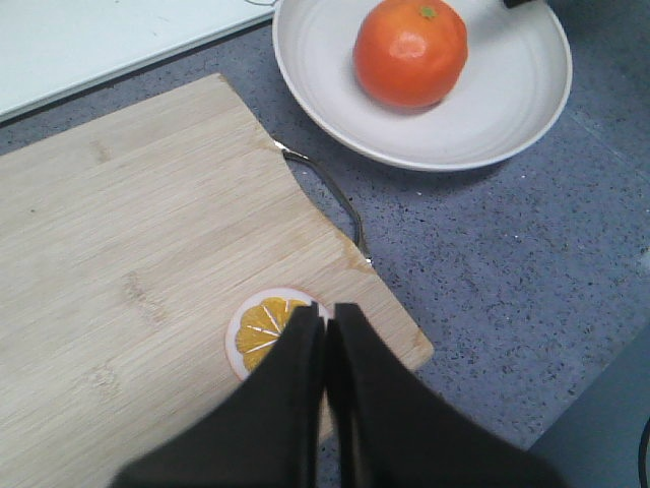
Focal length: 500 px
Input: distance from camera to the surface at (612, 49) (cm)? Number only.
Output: 43
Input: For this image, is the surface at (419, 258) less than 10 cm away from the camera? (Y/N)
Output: N
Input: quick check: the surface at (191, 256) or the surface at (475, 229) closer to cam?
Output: surface at (191, 256)
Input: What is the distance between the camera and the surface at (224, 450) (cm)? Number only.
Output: 6
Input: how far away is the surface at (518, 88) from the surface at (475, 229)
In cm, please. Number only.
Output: 12
